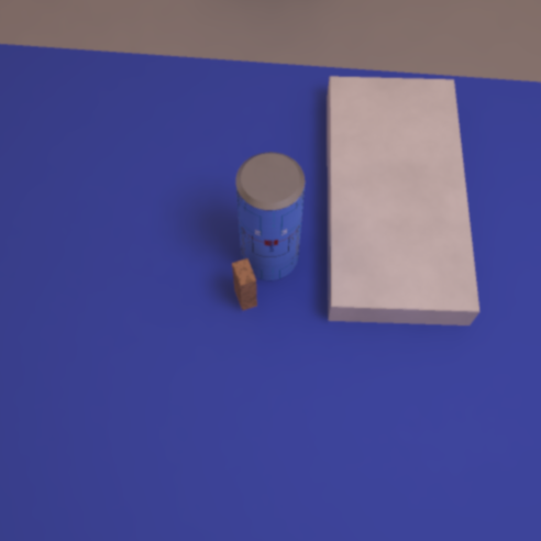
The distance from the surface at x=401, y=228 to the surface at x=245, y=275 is 15.2 centimeters.
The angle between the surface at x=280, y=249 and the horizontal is 90°.
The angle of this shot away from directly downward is 26°.
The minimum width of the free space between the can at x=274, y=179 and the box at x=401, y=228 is 2.8 centimeters.
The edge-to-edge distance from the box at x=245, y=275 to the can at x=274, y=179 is 0.8 centimeters.
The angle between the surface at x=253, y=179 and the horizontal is 0°.
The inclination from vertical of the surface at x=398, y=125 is 90°.
